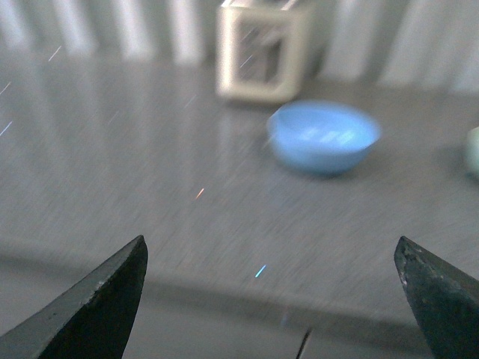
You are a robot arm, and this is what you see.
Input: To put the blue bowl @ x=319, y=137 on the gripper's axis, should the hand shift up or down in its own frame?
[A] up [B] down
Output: B
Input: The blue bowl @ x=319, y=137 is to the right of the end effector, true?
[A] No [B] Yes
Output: B
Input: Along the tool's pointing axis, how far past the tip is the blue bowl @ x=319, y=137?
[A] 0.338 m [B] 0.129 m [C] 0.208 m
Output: A
